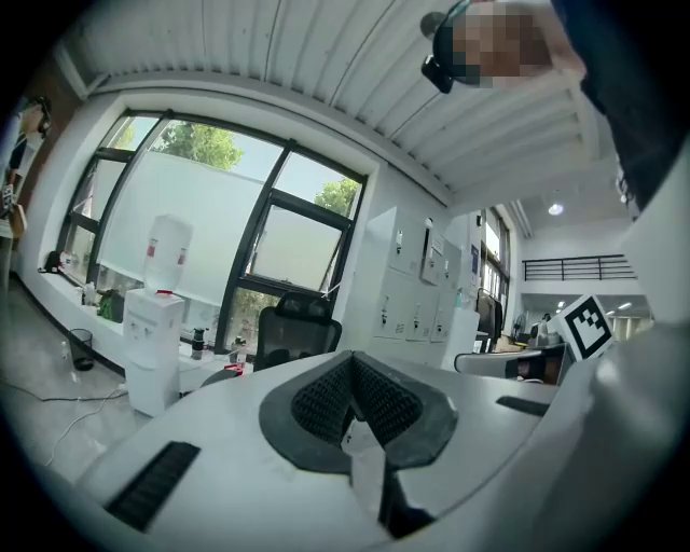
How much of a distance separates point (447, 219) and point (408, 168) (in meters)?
0.937

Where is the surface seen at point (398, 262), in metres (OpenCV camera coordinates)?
(0.329, -0.081, 1.045)

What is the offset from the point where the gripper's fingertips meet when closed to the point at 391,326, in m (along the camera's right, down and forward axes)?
(0.273, 0.280, 0.898)

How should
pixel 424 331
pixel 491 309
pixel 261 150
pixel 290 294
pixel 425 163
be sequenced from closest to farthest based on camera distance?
pixel 290 294, pixel 424 331, pixel 261 150, pixel 425 163, pixel 491 309

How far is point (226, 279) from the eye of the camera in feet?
3.997

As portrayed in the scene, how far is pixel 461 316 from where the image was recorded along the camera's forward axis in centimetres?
133.8

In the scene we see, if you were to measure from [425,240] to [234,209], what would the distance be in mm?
1660

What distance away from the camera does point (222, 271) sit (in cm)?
120.5

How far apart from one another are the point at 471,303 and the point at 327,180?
8.929 ft

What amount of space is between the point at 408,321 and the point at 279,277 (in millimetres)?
1283

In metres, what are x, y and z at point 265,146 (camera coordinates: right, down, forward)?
(-0.877, -1.370, 1.353)

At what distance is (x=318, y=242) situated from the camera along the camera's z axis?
1.683 metres

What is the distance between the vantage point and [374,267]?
110.8 centimetres

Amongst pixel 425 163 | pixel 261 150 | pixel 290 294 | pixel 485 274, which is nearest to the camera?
pixel 290 294

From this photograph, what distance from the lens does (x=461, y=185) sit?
1.772m

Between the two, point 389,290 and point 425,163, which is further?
point 425,163

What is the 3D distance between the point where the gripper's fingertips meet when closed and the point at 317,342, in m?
0.956

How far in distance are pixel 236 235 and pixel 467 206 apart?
104.48 inches

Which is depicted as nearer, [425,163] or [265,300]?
[265,300]

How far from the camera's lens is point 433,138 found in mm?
1299

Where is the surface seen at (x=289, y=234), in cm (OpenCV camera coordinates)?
(-59.2, -40.6, 155.9)

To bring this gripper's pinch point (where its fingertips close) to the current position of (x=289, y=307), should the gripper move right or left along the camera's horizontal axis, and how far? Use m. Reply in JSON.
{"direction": "left", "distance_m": 0.371}

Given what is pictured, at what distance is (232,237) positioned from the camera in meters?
1.242

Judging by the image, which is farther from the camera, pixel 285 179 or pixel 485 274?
pixel 485 274

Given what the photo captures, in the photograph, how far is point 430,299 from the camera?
1173mm

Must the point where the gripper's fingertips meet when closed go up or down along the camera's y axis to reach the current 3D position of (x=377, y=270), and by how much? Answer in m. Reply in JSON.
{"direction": "up", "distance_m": 0.085}

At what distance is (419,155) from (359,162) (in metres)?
0.740
